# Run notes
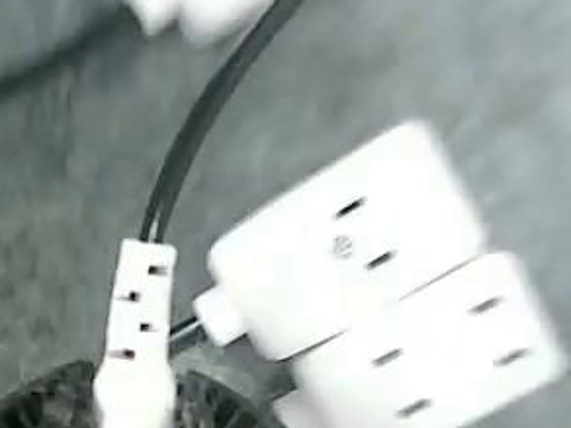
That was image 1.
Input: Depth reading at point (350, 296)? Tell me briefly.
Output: About 6.9 inches from the camera.
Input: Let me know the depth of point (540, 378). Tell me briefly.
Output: Depth: 7.0 inches.
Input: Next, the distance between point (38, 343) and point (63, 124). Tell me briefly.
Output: I get 1.8 inches.
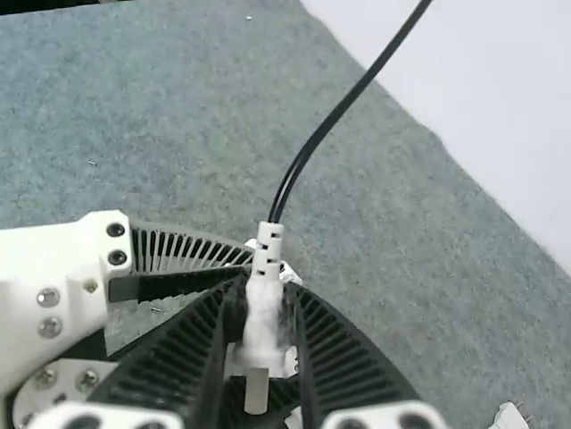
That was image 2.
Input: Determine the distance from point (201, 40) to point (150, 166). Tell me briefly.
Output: About 8.5 inches.
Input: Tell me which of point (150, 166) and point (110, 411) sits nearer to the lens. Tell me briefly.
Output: Point (110, 411) is nearer.
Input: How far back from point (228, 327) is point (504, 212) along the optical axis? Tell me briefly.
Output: Something like 13.7 inches.
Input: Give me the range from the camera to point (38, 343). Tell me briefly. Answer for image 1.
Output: Its depth is about 7.0 inches.
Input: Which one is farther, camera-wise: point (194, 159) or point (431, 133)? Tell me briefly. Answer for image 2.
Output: Probably point (431, 133).
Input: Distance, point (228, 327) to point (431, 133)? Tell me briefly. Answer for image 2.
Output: The distance is about 18.1 inches.
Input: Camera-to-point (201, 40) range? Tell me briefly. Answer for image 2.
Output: Somewhere near 20.4 inches.
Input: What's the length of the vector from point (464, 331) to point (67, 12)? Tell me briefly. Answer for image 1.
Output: That's roughly 4.1 inches.
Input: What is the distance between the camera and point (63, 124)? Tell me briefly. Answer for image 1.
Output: About 7.1 inches from the camera.
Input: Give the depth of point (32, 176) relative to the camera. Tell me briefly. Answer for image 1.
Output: Somewhere near 7.1 inches.
